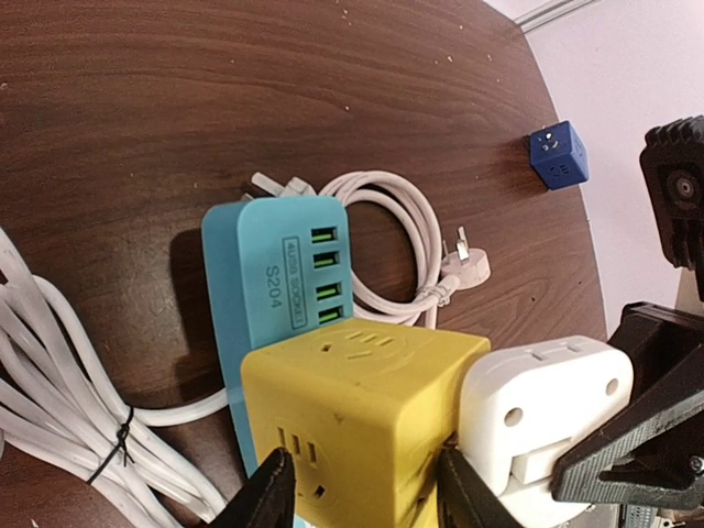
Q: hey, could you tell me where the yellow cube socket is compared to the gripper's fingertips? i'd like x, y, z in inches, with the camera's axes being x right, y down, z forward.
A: (-0.1, -1.0, -0.4)
